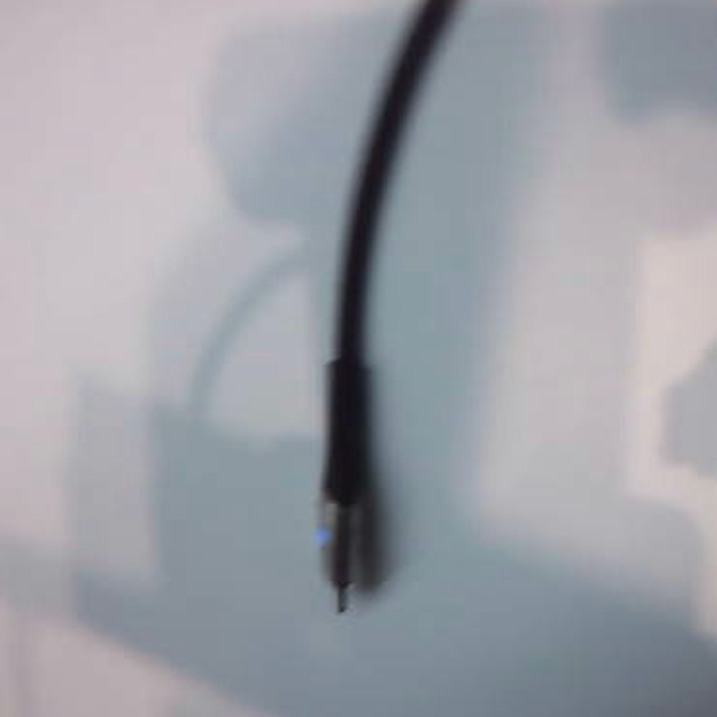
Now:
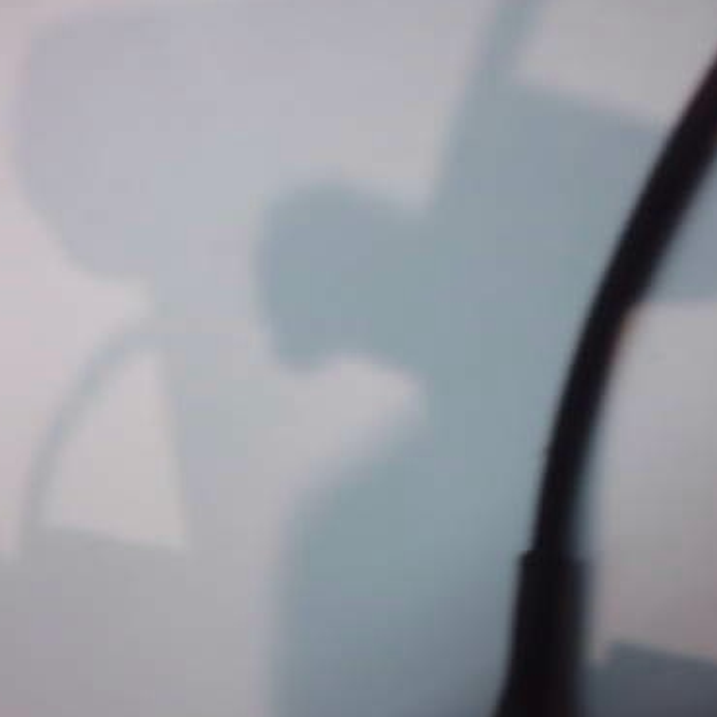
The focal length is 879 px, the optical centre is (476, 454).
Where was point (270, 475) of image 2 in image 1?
[193, 304]
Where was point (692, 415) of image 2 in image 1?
[436, 251]
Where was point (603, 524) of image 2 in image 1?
[394, 329]
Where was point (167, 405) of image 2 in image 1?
[126, 256]
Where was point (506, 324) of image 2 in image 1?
[326, 193]
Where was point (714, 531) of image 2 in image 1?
[456, 331]
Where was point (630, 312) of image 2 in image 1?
[395, 183]
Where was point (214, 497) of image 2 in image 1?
[158, 322]
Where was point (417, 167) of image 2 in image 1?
[268, 89]
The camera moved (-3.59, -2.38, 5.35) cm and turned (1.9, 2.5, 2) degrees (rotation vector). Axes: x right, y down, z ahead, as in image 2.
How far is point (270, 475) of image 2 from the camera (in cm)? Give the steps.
Match in image 1: (193, 304)
Lens distortion: small
With the camera's turn undone = (193, 304) rotated by (-1.9, -2.5, -2) degrees = (147, 343)
Disparity in y = 343 − 475 = -132 px
Pixels from centre = 343 − 454 = -111 px
Depth = (focal length × move down − pixels from centre × move ahead) ÷ disparity = (879 × (-2.38) − (-111) × 5.35) ÷ (-132) = (-2092.02 − (-593.85)) ÷ (-132) = -1498.17 ÷ (-132) = 11.3 cm
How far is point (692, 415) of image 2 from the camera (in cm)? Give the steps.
Match in image 1: (436, 251)
Lens distortion: small
With the camera's turn undone = (436, 251) rotated by (-1.9, -2.5, -2) degrees = (391, 283)
Disparity in x = 391 − 692 = -301 px
Pixels from centre = 391 − 476 = -85 px
Depth = (focal length × move right − pixels from centre × move ahead) ÷ disparity = (879 × (-3.59) − (-85) × 5.35) ÷ (-301) = (-3155.61 − (-454.75)) ÷ (-301) = -2700.86 ÷ (-301) = 9.0 cm
